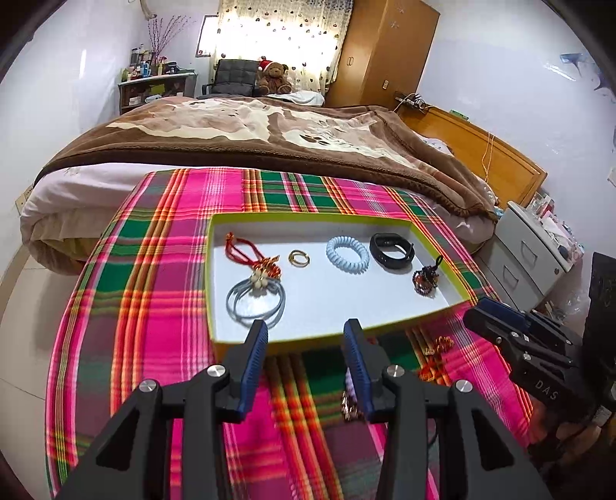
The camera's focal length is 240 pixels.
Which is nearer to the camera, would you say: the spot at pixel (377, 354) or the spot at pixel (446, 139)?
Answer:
spot at pixel (377, 354)
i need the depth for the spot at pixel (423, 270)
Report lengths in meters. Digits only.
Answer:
0.28
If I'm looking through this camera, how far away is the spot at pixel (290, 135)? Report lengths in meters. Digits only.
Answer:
0.84
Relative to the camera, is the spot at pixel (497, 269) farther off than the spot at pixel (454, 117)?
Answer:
No.
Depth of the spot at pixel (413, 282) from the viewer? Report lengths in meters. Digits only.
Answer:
0.27
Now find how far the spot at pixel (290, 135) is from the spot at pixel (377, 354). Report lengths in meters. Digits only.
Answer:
0.94
